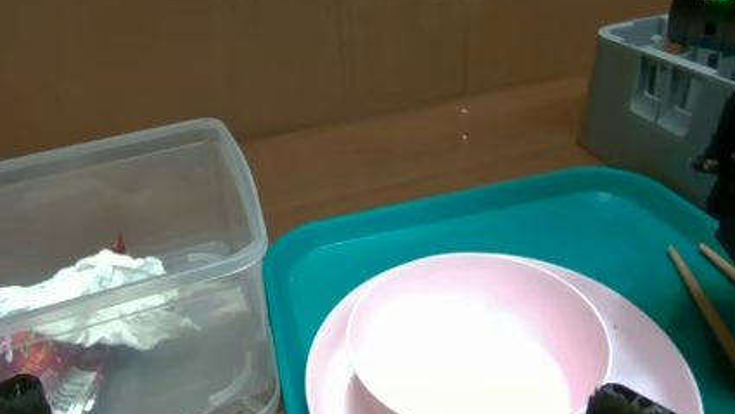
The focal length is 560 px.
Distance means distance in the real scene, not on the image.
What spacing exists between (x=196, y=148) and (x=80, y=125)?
9.65 inches

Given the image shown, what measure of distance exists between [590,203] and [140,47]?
0.426 metres

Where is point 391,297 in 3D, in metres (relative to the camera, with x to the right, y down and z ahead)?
(0.012, 0.049, 0.306)

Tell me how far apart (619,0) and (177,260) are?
1.879ft

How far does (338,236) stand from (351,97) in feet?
0.789

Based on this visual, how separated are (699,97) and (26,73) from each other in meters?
0.563

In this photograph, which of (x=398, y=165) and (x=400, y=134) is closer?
(x=398, y=165)

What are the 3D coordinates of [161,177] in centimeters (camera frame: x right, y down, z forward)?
(-14.3, -2.0, 37.7)

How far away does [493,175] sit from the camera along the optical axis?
500 millimetres

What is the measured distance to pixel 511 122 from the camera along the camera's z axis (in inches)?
23.29

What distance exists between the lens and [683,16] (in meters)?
0.226

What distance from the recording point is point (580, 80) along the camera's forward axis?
673 mm

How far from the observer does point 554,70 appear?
2.239 ft

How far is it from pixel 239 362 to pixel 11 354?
0.108m

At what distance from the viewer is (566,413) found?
10.99 inches

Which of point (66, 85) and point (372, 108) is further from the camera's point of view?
point (372, 108)

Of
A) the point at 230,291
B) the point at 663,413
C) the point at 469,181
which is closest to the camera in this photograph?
the point at 663,413

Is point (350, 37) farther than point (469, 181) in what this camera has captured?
Yes

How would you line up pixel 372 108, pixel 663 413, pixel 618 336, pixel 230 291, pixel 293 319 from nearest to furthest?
pixel 663 413 < pixel 230 291 < pixel 618 336 < pixel 293 319 < pixel 372 108

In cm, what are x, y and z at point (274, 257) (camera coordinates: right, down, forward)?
(-6.7, 3.6, 39.6)

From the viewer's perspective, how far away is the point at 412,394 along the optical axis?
29.5 cm

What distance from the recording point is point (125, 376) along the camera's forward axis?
0.873ft

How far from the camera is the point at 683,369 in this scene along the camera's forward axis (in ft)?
0.912
